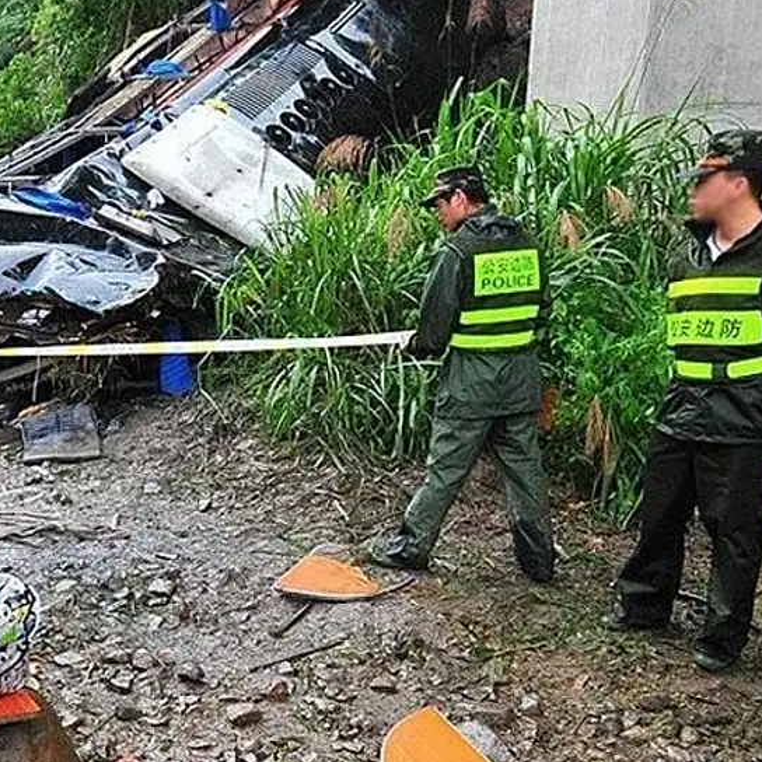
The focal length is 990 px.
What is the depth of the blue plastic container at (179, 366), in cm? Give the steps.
Edge pixels: (176, 322), (176, 397)
True size ≈ 38.0 cm
Size in the image = 397 − 322 = 75 px
Distance = focal length × true size / size in the image = 990 × 38.0 / 75 = 501.6 cm
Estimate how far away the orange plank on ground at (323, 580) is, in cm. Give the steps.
Edge pixels: (282, 573), (382, 592)
True size ≈ 34.4 cm
Size in the image = √((382 − 282)² + (592 − 573)²) = 102 px
Distance = focal length × true size / size in the image = 990 × 34.4 / 102 = 333.9 cm
